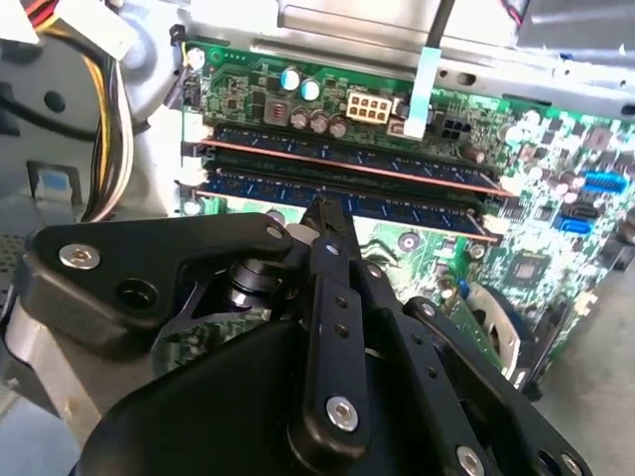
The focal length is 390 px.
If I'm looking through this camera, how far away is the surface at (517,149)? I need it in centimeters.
That's 19.2 cm.
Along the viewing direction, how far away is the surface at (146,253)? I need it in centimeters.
The surface at (146,253) sits about 7.8 cm away.
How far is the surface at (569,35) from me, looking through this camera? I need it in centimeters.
The surface at (569,35) sits about 14.4 cm away.
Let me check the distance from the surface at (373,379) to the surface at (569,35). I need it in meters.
The distance is about 0.147 m.
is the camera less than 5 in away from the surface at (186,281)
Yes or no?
yes
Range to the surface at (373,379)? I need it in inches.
3.2 in.
